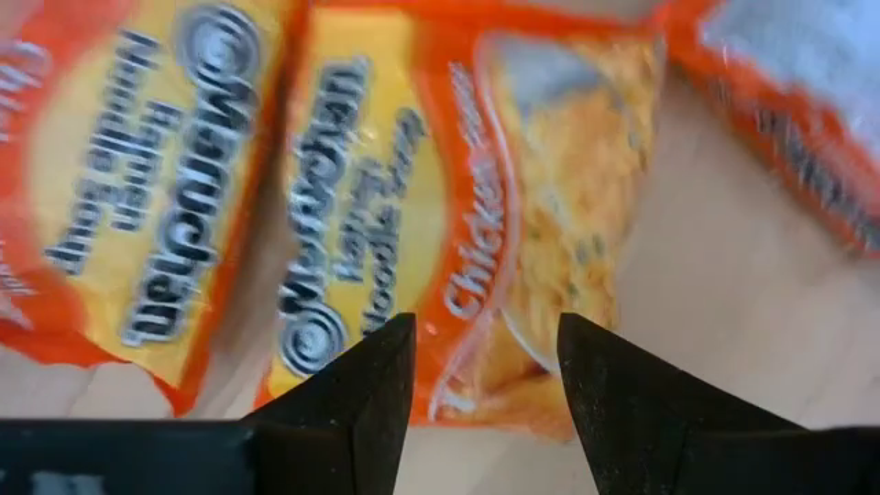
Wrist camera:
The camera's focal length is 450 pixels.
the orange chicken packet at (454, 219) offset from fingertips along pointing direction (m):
0.025
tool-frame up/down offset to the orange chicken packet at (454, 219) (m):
0.021 up
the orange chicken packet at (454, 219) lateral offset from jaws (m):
0.007 left
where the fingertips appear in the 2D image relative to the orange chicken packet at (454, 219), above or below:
below
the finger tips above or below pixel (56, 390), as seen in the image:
above
